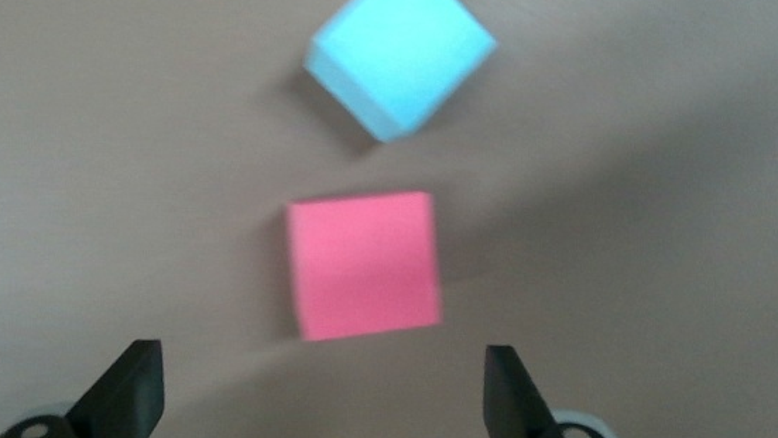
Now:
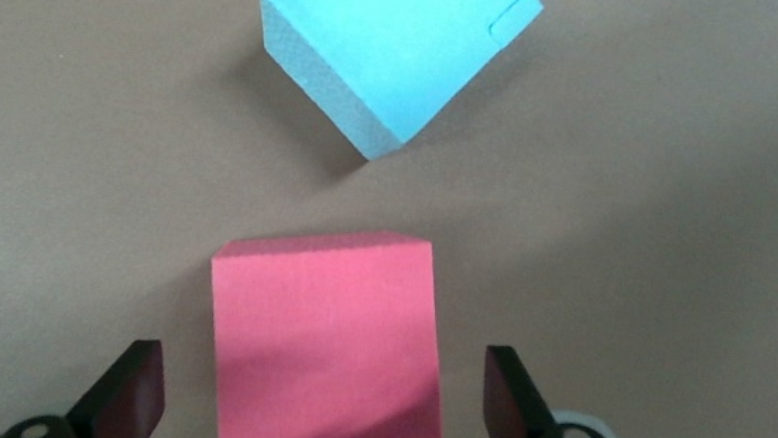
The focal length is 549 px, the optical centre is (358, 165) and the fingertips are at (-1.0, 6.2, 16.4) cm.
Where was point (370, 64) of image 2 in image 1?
[385, 81]
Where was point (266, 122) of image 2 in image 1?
[311, 118]
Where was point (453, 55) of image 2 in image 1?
[440, 75]
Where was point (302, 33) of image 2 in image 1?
[343, 64]
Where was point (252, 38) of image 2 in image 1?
[299, 63]
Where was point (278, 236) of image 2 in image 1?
[323, 197]
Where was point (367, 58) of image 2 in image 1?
[383, 78]
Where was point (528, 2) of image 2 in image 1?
[488, 40]
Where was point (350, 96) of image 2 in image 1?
[373, 103]
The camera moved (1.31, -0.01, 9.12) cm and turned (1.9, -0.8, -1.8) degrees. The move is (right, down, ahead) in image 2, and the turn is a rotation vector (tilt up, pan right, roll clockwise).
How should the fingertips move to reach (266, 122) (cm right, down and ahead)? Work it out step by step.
Same point in image 1: (311, 118)
Lens distortion: small
Without the rotation = (311, 118) rotated by (-1.9, 0.8, 1.8) degrees = (320, 135)
Disparity in x = 320 − 266 = 54 px
Pixels from centre = 320 − 358 = -38 px
Depth = (focal length × move right − pixels from centre × move ahead) ÷ disparity = (549 × 1.31 − (-38) × 9.12) ÷ 54 = (719.19 − (-346.56)) ÷ 54 = 1065.75 ÷ 54 = 19.7 cm
Right of the camera = (x − centre x) × depth ÷ focal length = (266 − 358) × 19.7 ÷ 549 = -3.3 cm
Down from the camera = (y − centre y) × depth ÷ focal length = (122 − 165) × 19.7 ÷ 549 = -1.5 cm
Offset = (right, down, depth) − fingertips = (-3.3, -1.5, 19.7) − (-1.0, 6.2, 16.4) = (-2.3, -7.7, 3.3) cm
Would closing now pinch that exact spot? no
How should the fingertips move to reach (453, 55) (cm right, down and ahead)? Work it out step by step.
Same point in image 1: (440, 75)
Lens distortion: small
Without the rotation = (440, 75) rotated by (-1.9, 0.8, 1.8) degrees = (450, 96)
Disparity in y = 96 − 55 = 41 px
Pixels from centre = 96 − 165 = -69 px
Depth = (focal length × move down − pixels from centre × move ahead) ÷ disparity = (549 × (-0.01) − (-69) × 9.12) ÷ 41 = (-5.49 − (-629.28)) ÷ 41 = 623.79 ÷ 41 = 15.2 cm
Right of the camera = (x − centre x) × depth ÷ focal length = (453 − 358) × 15.2 ÷ 549 = 2.6 cm
Down from the camera = (y − centre y) × depth ÷ focal length = (55 − 165) × 15.2 ÷ 549 = -3.0 cm
Offset = (right, down, depth) − fingertips = (2.6, -3.0, 15.2) − (-1.0, 6.2, 16.4) = (3.6, -9.2, -1.2) cm
Would closing now pinch that exact spot? no
